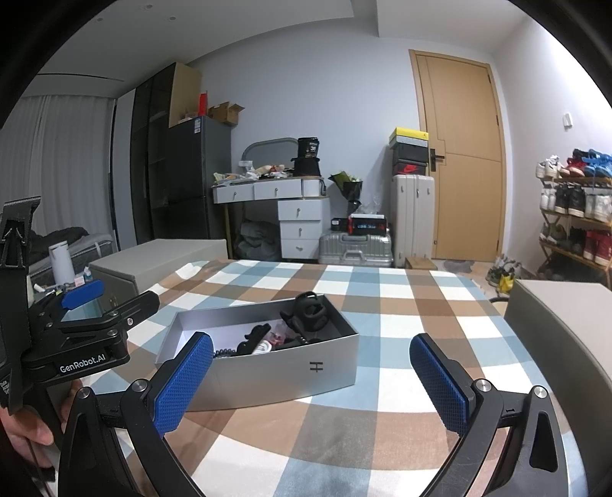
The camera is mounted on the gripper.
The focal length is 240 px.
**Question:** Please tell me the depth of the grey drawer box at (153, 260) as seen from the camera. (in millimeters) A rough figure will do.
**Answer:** approximately 533 mm

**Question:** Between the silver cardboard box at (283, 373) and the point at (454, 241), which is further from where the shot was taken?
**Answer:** the point at (454, 241)

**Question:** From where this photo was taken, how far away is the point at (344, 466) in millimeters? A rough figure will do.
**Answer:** approximately 130 mm

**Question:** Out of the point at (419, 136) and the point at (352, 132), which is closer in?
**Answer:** the point at (419, 136)

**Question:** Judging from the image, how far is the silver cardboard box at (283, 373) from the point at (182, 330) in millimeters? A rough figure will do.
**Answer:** approximately 144 mm

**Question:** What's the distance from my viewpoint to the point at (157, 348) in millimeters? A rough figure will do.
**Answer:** approximately 263 mm

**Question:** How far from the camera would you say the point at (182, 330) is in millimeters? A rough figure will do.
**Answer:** approximately 245 mm

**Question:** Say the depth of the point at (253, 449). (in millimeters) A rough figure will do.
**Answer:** approximately 145 mm

